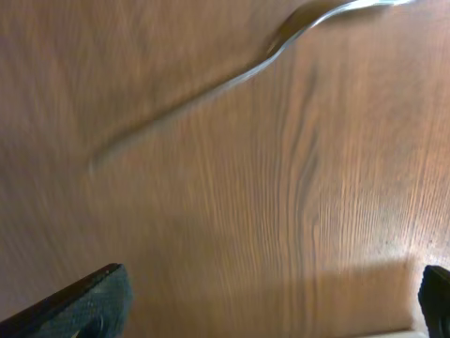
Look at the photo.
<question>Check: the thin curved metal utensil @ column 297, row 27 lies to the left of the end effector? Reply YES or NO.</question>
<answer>NO</answer>
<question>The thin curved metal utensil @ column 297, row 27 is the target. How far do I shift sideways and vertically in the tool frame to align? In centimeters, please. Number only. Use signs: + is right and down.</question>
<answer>(1.3, -7.2)</answer>
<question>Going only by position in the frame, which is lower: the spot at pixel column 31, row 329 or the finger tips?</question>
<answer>the spot at pixel column 31, row 329</answer>
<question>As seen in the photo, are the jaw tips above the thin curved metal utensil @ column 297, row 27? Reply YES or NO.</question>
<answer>NO</answer>
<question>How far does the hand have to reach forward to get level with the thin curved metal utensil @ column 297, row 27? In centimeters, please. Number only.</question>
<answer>10.3</answer>
